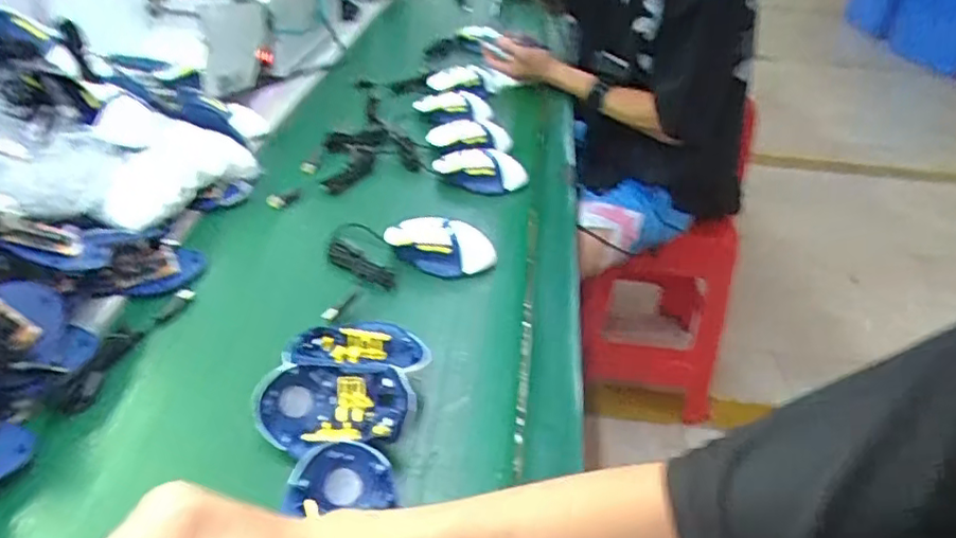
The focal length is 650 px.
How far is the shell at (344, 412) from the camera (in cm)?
52.5
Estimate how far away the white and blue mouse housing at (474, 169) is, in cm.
89.1
